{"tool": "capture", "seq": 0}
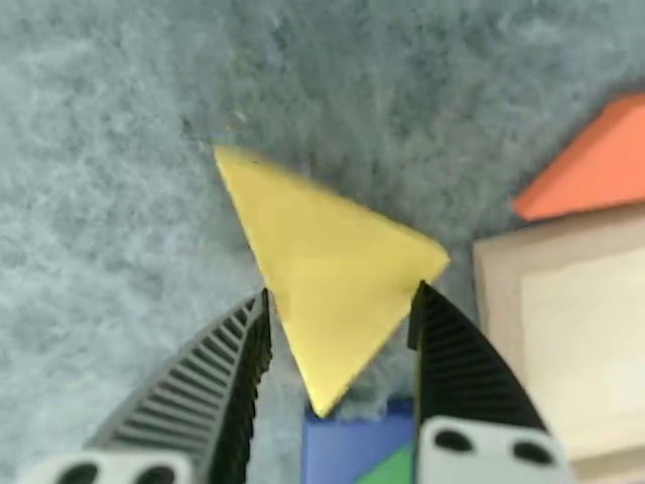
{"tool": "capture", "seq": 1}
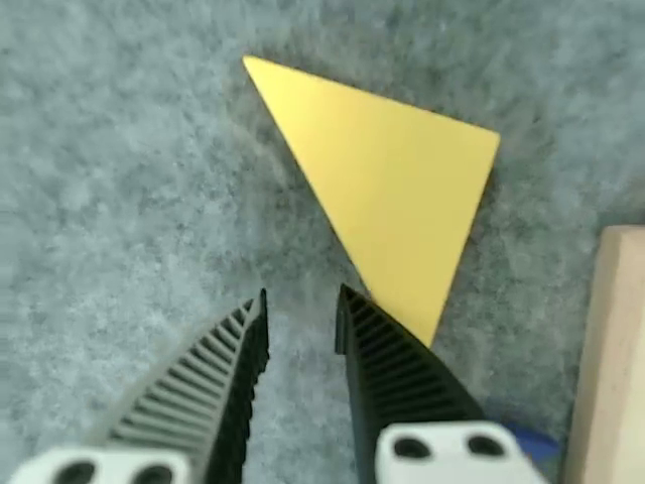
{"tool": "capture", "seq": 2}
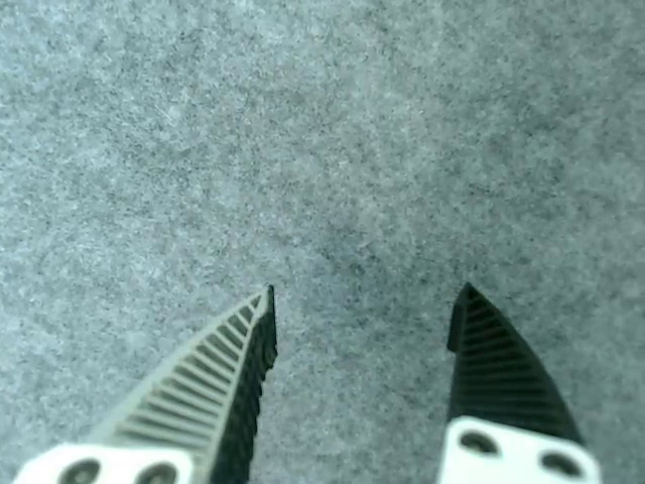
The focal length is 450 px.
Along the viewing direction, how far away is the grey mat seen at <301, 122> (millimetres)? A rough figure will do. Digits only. 162
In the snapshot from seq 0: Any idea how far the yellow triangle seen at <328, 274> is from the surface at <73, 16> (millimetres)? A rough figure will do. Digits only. 91
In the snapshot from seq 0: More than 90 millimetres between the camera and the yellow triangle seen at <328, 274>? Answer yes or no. Yes
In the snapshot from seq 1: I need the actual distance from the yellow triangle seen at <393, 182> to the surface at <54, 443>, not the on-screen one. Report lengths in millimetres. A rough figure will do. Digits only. 129
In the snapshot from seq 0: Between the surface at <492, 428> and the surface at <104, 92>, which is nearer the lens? surface at <492, 428>
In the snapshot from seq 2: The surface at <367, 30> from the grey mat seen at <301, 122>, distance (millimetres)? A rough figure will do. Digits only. 40
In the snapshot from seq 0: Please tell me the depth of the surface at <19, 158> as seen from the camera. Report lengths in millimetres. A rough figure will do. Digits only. 123
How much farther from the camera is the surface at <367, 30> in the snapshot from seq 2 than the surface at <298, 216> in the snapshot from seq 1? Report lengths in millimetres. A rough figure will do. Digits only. 33
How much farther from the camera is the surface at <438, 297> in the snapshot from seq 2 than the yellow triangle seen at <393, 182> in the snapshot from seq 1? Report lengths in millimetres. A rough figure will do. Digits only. 48
